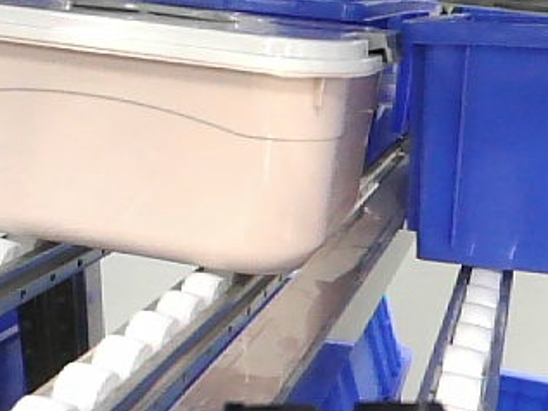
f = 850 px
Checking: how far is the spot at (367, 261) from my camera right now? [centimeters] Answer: 52.4 centimeters
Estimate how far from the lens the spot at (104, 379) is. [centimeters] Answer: 40.5 centimeters
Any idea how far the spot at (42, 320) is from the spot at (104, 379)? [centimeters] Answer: 63.4 centimeters
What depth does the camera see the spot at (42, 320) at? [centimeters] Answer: 100.9 centimeters
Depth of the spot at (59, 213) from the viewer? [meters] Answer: 0.555 meters
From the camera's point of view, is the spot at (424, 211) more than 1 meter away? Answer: Nope
